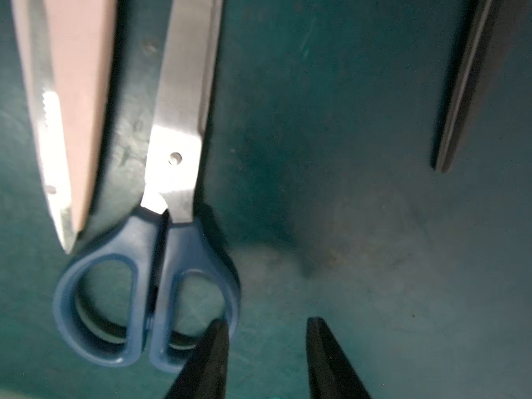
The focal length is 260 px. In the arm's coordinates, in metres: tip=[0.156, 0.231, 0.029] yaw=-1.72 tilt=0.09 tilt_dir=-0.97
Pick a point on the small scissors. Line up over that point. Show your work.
Small scissors: at (133, 244)
Spot straight below the gripper: (252, 294)
Gap right in the image ≈ -0.042 m
Gap up in the image ≈ 0.031 m
Image right, in the arm's axes = (cos(yaw), sin(yaw)) = (cos(-1.72), sin(-1.72)) = (-0.149, -0.989)
Image up, in the arm's axes = (-sin(yaw), cos(yaw)) = (0.989, -0.149)
Move = gap right * image right + gap up * image up = -0.042 * (-0.149, -0.989) + 0.031 * (0.989, -0.149) = (0.037, 0.037) m
Goal = tip + move = (0.156, 0.231) + (0.037, 0.037) = (0.193, 0.268) m
Length of the move = sqrt(0.037^2 + 0.037^2) = 0.052 m
Lined up before the move (within 0.02 m)? 0.052 >= 0.02, so no
